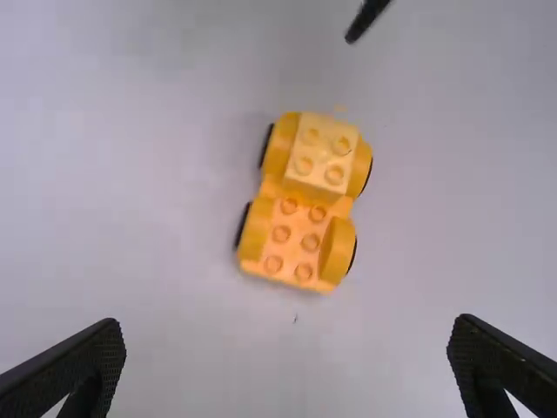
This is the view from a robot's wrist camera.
Are my fingertips within 0.07 m of the paler yellow block at (322, 156)?
No
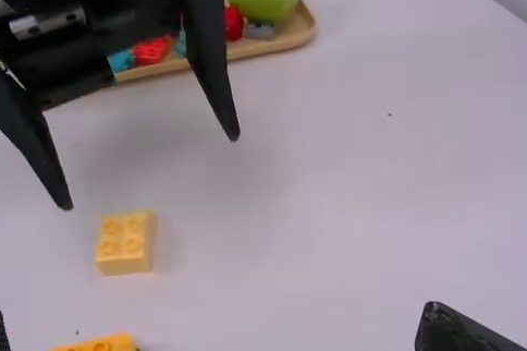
Are my fingertips within 0.1 m of the loose block at (126, 242)?
No
